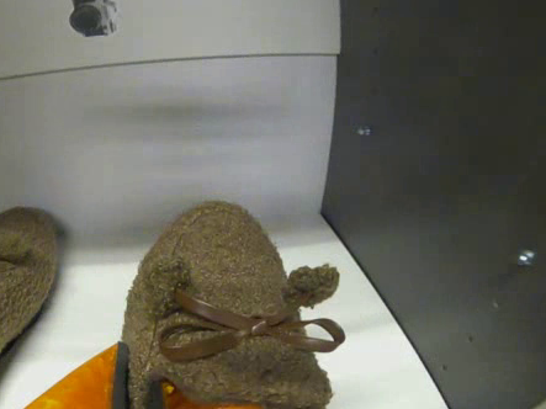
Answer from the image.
**Is it the case that point (x=431, y=364) lies farther from the camera than point (x=244, y=79)? (Y/N)**
N.

**Depth of point (x=1, y=51) from the viewer (cm)? No need to be exact. Reply in plain English.**
The range from the camera to point (x=1, y=51) is 21 cm.

**Compare the depth of point (x=41, y=270) and point (x=356, y=158); which is closer to the camera? Reply in plain English.**
In the depth comparison of point (x=41, y=270) and point (x=356, y=158), the closer one is point (x=41, y=270).

